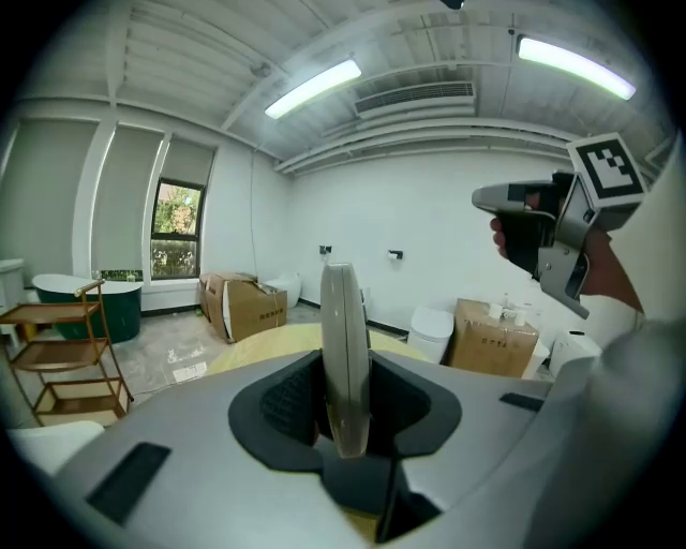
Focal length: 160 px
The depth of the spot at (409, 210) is 2.2 meters.
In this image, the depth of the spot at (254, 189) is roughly 2.9 meters.
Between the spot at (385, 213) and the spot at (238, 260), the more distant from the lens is the spot at (238, 260).
